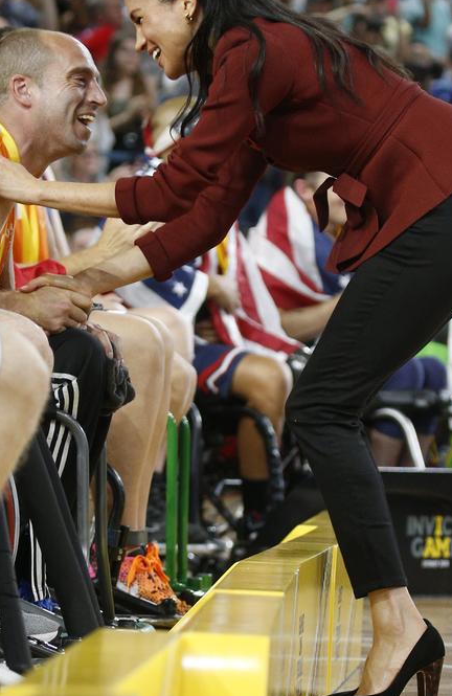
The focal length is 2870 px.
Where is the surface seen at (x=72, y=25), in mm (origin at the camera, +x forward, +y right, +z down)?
(17886, -955, -2007)

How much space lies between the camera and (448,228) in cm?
548

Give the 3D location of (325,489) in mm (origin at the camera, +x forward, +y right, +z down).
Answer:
(5613, 195, 276)

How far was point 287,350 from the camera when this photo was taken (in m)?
11.6

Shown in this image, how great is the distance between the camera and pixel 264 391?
1021 cm

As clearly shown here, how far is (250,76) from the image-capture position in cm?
537

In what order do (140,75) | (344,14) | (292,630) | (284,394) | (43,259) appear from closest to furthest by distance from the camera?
(292,630) < (43,259) < (284,394) < (140,75) < (344,14)

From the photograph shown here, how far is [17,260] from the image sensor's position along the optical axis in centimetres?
742

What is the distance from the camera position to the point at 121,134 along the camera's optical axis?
1570 cm

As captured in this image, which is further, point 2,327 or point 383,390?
point 383,390

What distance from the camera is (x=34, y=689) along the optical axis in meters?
2.56

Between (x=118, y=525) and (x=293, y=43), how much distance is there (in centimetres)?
148

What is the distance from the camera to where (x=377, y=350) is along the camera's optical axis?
5526mm

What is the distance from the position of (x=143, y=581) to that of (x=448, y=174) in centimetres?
180

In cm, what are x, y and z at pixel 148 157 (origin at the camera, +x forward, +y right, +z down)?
(1000, -27, -66)

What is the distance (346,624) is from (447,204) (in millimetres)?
1996

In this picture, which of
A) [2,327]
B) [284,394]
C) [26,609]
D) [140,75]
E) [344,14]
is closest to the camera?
[2,327]

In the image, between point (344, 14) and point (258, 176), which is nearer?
point (258, 176)

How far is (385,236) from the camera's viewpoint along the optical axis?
553 centimetres

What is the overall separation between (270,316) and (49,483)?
727 centimetres

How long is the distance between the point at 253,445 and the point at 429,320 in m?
4.86

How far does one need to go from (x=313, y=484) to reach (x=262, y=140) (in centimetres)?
402
